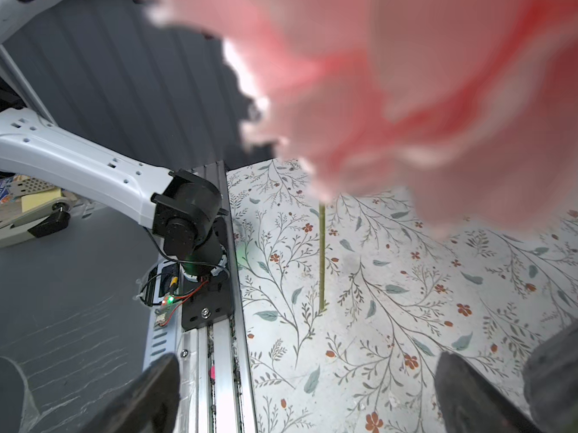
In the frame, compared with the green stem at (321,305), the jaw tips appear lower.
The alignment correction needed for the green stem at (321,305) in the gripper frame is 0.01 metres right and 0.20 metres down.
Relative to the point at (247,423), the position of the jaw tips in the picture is higher.
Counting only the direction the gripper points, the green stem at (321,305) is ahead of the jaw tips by 0.24 metres.
